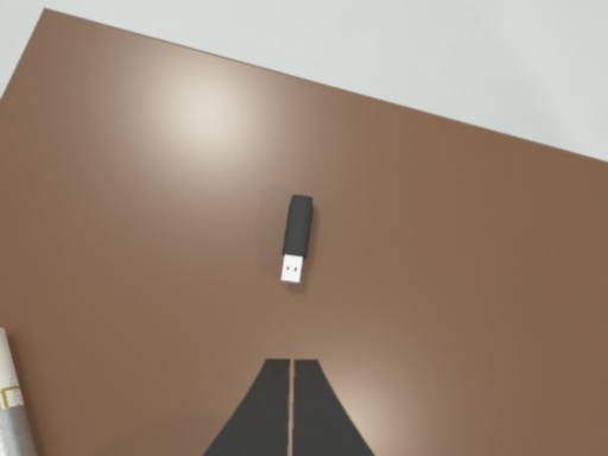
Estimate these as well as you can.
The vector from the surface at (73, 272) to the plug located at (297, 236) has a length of 0.112 m.
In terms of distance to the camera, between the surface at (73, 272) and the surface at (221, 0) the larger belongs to the surface at (221, 0).
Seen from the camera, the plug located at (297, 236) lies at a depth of 0.259 m.
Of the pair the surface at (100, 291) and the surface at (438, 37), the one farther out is the surface at (438, 37).
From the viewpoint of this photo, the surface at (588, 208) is 0.265 m away.
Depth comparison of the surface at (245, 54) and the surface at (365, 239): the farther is the surface at (245, 54).
